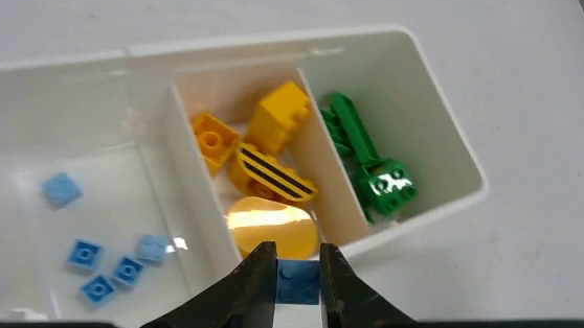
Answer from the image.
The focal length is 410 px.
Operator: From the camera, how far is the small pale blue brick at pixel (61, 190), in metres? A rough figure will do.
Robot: 0.25 m.
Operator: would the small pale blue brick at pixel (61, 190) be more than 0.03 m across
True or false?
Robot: False.
